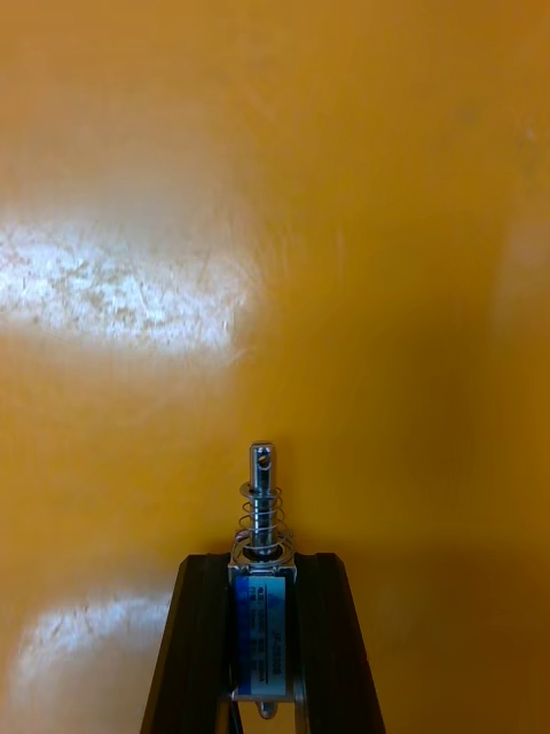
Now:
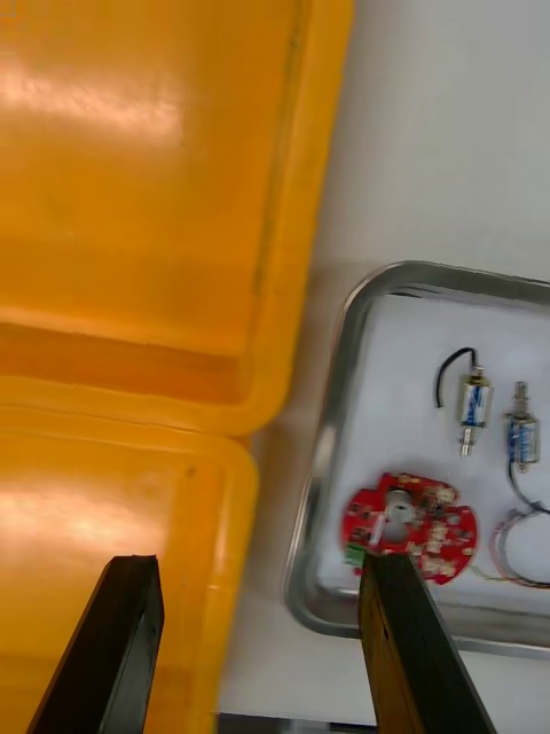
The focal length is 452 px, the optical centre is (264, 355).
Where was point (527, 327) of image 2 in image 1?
out of view
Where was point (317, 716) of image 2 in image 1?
out of view
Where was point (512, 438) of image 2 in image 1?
out of view
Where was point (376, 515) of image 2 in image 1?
out of view
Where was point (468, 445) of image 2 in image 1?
out of view
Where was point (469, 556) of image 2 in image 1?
out of view
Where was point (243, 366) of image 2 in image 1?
out of view
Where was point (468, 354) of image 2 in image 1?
out of view
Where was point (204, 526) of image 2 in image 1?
out of view
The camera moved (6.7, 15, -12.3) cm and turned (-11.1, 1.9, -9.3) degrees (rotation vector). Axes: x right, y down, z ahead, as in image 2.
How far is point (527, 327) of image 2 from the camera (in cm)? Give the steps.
Same point in image 1: out of view, so can't triangulate
Estimated depth ≈ 27.4 cm
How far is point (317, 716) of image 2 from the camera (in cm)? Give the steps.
Same point in image 1: out of view, so can't triangulate
Estimated depth ≈ 37.2 cm
